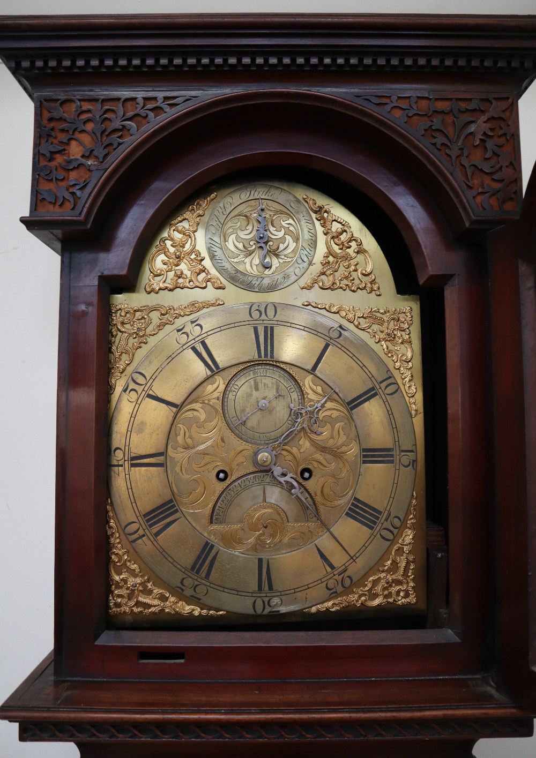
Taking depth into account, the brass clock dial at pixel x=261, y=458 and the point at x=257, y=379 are 7.7cm apart.
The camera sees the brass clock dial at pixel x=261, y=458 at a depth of 74.6cm.
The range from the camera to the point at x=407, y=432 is 75.7cm.
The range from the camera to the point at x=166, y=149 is 73.6cm.
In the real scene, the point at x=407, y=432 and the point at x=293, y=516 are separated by 13.8cm, point to point.
